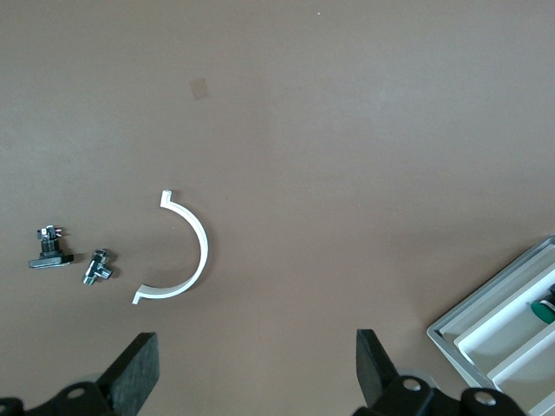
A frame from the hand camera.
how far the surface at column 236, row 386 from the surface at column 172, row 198 35.4cm
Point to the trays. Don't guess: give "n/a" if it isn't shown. column 511, row 329
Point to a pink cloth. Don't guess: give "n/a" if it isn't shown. n/a
